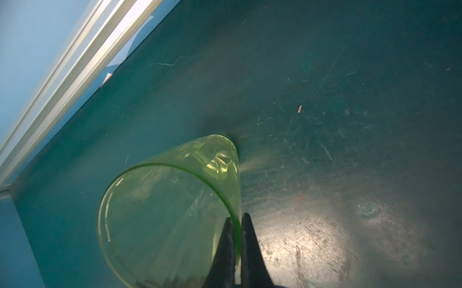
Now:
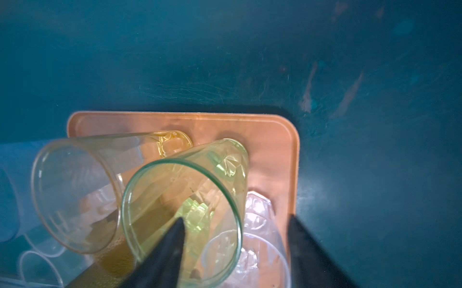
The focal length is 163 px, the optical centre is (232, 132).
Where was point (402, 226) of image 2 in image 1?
out of view
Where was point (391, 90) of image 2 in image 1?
[389, 272]
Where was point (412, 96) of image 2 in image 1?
[418, 279]
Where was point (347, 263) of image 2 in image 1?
out of view
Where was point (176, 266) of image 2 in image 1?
on the gripper
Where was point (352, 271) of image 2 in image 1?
out of view
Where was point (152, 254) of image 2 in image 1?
on the gripper
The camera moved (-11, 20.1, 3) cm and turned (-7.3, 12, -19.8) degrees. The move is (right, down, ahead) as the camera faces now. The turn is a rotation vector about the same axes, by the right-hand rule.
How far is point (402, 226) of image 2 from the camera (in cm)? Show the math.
In image 1: out of view, so can't triangulate
Depth ~ 20.2 cm
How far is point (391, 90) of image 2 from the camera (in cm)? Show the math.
In image 1: (389, 272)
Lens distortion: small, but non-square pixels can throw off triangulation
Depth ~ 18.6 cm
